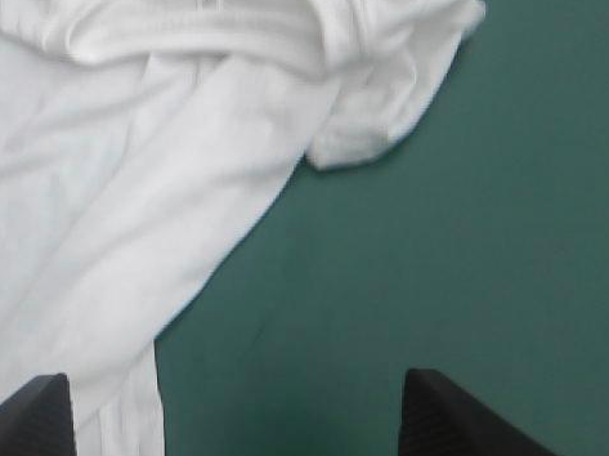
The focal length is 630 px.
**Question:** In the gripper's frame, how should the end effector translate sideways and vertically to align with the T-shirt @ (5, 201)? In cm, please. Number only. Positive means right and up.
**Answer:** -13.3, -3.6

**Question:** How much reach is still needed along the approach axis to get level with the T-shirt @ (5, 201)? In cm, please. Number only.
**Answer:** 26.7

